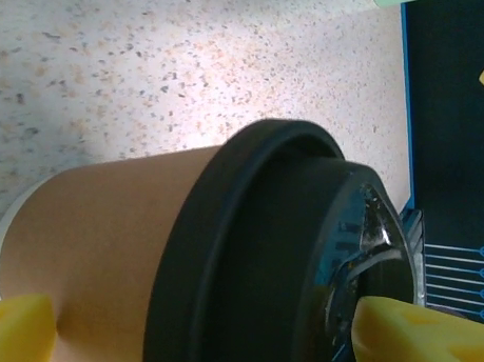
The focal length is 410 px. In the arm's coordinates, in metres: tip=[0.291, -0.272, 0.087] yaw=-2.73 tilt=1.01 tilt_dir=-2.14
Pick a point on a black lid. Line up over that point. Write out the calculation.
Black lid: pixel (287, 234)
Where the gripper would land: (202, 316)
Gap right in the image: about -0.011 m (as if seen from straight overhead; perspective puts the point's pixel right of the landing spot)
Gap up in the image: about 0.022 m
Image right, in the arm's axes = (cos(yaw), sin(yaw)) = (cos(-2.73), sin(-2.73)) = (-0.916, -0.400)
Image up, in the arm's axes = (-sin(yaw), cos(yaw)) = (0.400, -0.916)
Move = gap right * image right + gap up * image up = -0.011 * (-0.916, -0.400) + 0.022 * (0.400, -0.916) = (0.019, -0.016) m
New position = tip + move = (0.291, -0.272) + (0.019, -0.016) = (0.310, -0.288) m
Distance to move = sqrt(0.019^2 + (-0.016)^2) = 0.025 m
Lined up already (within 0.02 m)? 0.025 >= 0.02, so no
